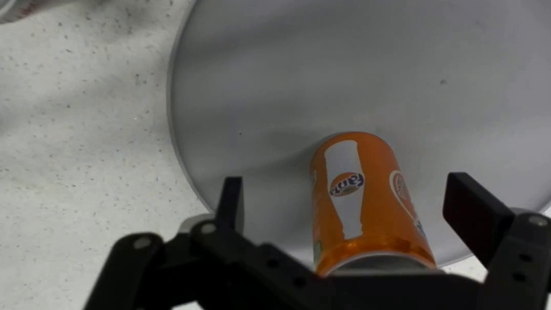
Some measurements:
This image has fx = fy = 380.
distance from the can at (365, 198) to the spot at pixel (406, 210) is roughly 2.1 centimetres
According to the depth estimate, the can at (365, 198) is 18.8 centimetres from the camera.
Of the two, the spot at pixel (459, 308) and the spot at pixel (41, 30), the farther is the spot at pixel (41, 30).
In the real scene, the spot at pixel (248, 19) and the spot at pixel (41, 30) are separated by 12.6 centimetres, point to point.
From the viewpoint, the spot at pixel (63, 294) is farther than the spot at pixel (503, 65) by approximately 13.2 centimetres.
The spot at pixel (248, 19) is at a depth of 21.0 centimetres.
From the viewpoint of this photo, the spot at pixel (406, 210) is 18.6 centimetres away.
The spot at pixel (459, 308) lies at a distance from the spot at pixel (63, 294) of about 37.2 centimetres.
